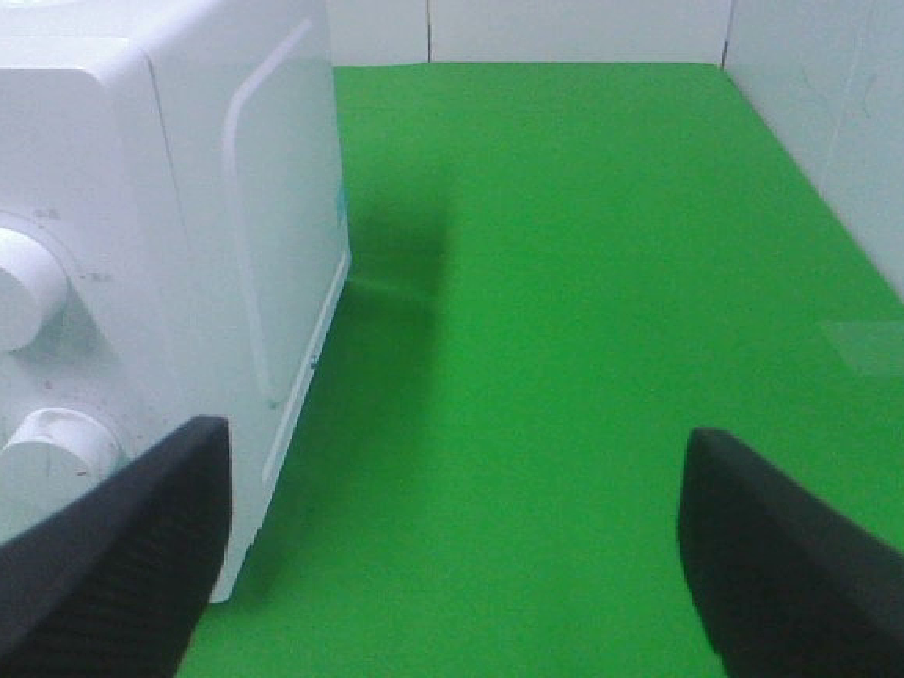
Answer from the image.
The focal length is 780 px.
Gripper needs to go left or right to reach the round button seen at (14,286)? Tell me briefly.
Left, judging by the image.

In gripper-forward terms, how far away is the round button seen at (14,286) from the tips (inches)? Tell me briefly.
4.8 inches more.

